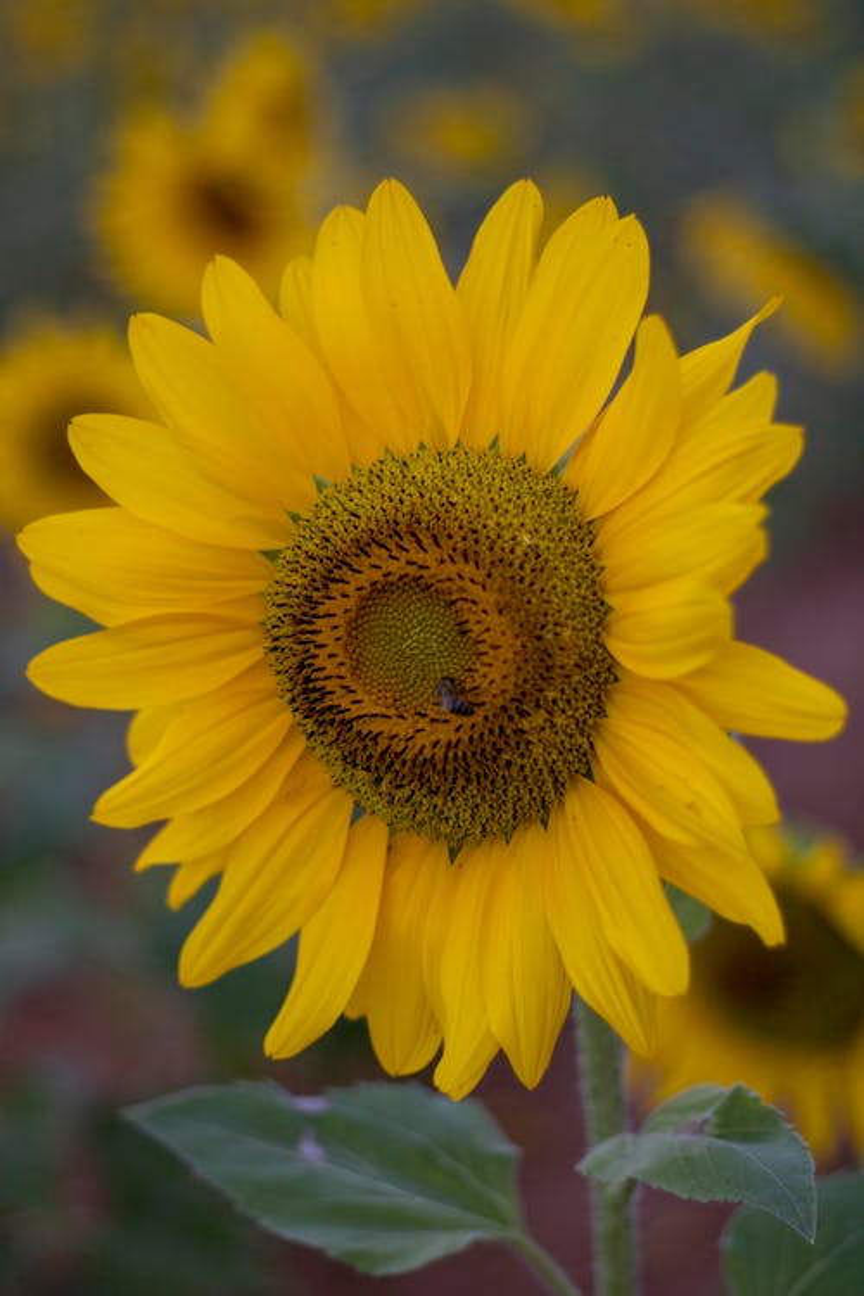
The spot at (477, 501) — depth?
0.557m
Find the distance between the yellow petal @ (415, 318) and the camera.
0.550m
Give the depth of the green leaf @ (348, 1167) relative to the camera.
0.623m
Please verify whether the lens is less than 0.8m from the sunflower @ (436, 631). (Y/N)
Y
Say the depth of the brown disc florets @ (444, 641).
0.569m
How far does the camera sit from the spot at (671, 375)?
0.518m
Is the spot at (439, 813) less than 0.8m away from where the picture was taken? (Y/N)
Y
The spot at (467, 859) — depth?
0.565m
